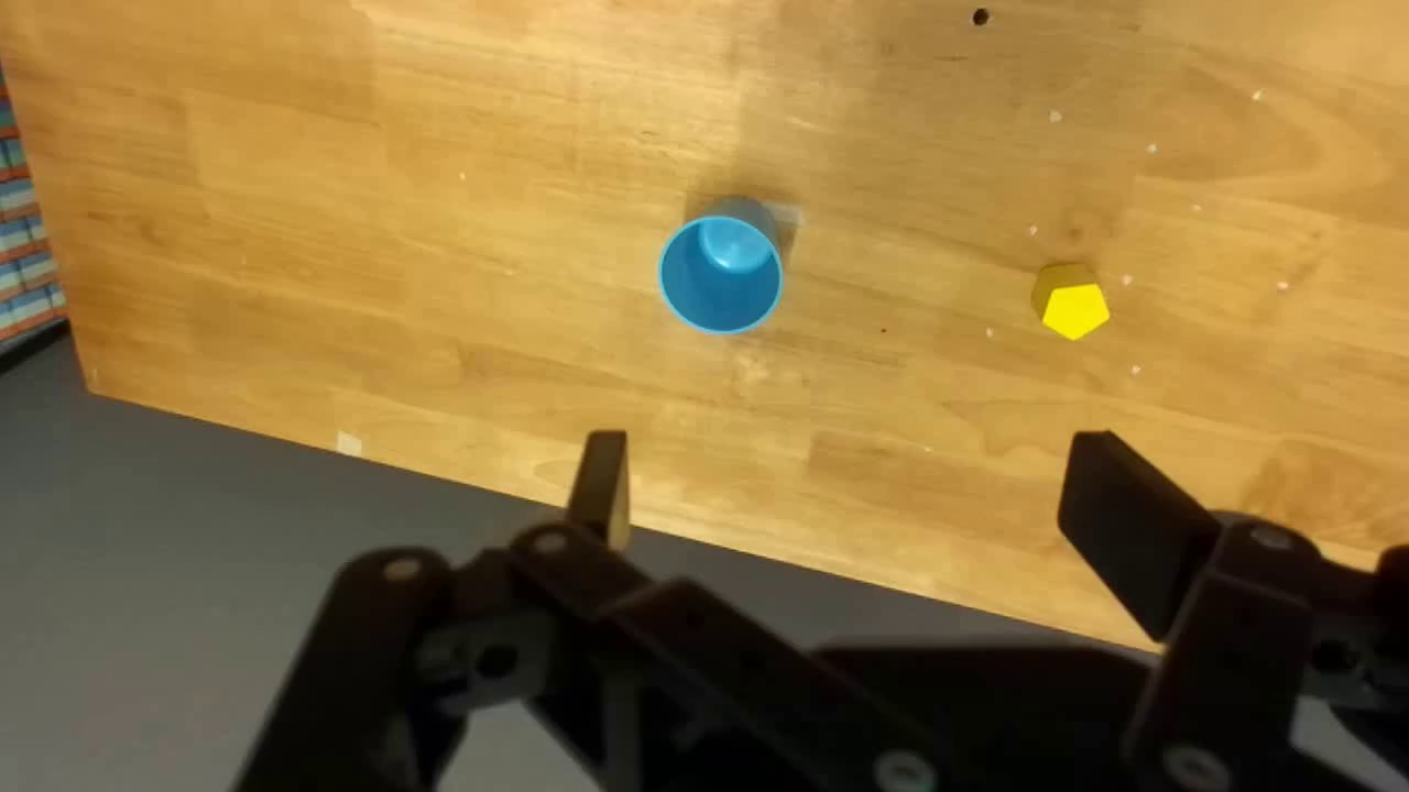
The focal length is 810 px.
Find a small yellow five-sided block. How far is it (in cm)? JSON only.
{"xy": [1077, 311], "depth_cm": 54.2}
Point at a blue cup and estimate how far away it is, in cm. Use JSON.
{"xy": [721, 275], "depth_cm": 59.7}
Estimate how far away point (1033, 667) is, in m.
0.092
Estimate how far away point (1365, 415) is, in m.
0.571
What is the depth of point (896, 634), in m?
0.837
